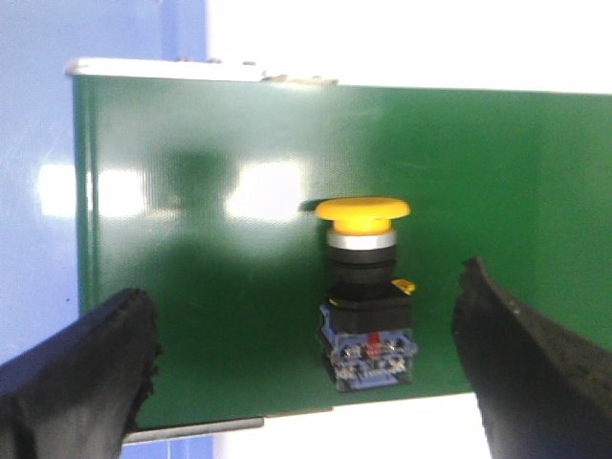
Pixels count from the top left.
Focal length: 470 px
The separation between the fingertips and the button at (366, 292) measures 7.7 centimeters.
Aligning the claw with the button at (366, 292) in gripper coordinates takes 2.5 centimeters right and 2.5 centimeters down.
